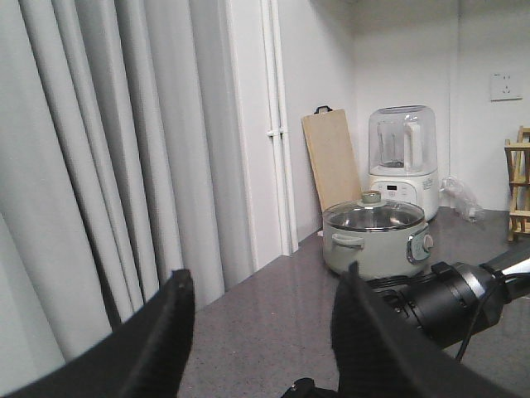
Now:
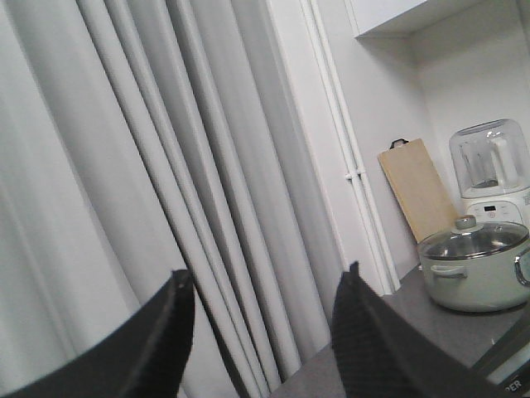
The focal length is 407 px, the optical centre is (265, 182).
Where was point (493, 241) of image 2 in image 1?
[391, 219]
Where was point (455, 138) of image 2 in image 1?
[375, 115]
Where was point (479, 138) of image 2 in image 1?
[397, 119]
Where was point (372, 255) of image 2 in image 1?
[277, 215]
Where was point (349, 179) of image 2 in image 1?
[271, 136]
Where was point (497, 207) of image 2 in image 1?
[398, 188]
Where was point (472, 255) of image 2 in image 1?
[371, 229]
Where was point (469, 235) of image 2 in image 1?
[371, 209]
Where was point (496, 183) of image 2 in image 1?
[402, 165]
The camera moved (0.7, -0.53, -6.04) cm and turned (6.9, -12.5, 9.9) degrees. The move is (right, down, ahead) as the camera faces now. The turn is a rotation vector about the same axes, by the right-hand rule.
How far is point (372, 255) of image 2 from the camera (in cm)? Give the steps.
Match in image 1: (277, 215)
Lens distortion: small
With the camera's turn undone = (277, 215) rotated by (-6.9, 12.5, -9.9) degrees = (379, 256)
Shift in x = 379 − 372 = 7 px, too small to triangulate
Depth ≈ 118.9 cm
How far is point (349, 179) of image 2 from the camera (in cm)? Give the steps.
Match in image 1: (271, 136)
Lens distortion: small
With the camera's turn undone = (271, 136) rotated by (-6.9, 12.5, -9.9) degrees = (357, 176)
Shift in x = 357 − 349 = 8 px, too small to triangulate
Depth ≈ 118.9 cm
